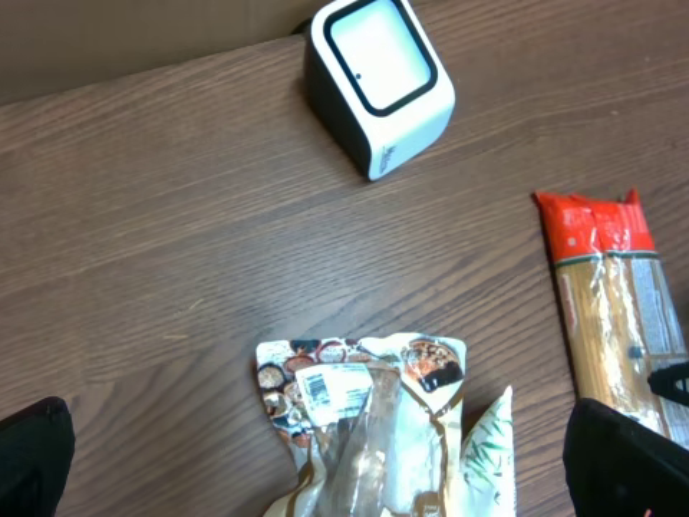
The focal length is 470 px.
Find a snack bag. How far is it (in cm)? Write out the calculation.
Pixel: (615, 296)
Edges: (570, 344), (675, 314)
Span in the image = √((675 − 570)² + (344 − 314)²) = 109 px
True span ≈ 8.7 cm
Distance = focal length × true span / span in the image = 470 × 8.7 / 109 = 37.5 cm
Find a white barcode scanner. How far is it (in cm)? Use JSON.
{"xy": [375, 76], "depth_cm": 35.0}
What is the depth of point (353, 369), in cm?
31.8
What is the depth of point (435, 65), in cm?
36.3
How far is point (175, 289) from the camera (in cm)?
36.6
